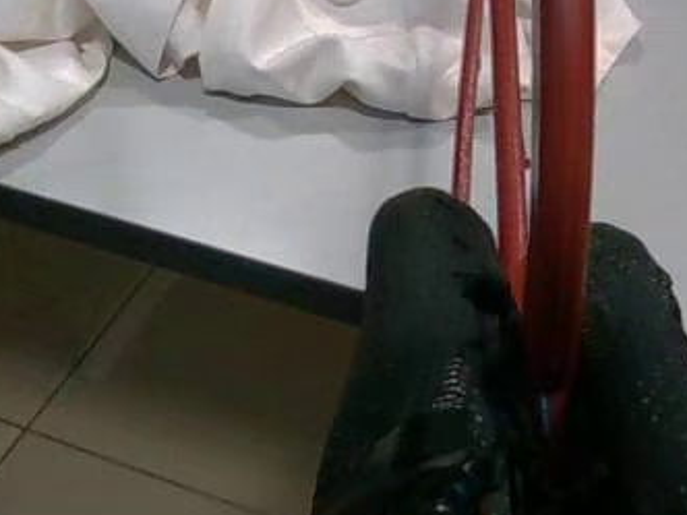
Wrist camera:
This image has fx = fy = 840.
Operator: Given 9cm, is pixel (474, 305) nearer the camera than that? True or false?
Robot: True.
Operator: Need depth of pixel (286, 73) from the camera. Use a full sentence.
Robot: The estimated depth of pixel (286, 73) from the camera is 29cm.
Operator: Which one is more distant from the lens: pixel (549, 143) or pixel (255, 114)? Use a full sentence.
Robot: Comparing pixel (255, 114) and pixel (549, 143), the more distant object is pixel (255, 114).
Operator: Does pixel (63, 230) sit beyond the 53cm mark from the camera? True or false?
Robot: False.
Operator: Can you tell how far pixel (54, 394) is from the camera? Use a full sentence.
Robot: The distance between the lens and pixel (54, 394) is 104cm.
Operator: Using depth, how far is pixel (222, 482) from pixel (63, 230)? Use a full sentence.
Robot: Pixel (63, 230) lies at a distance from pixel (222, 482) of about 74cm.
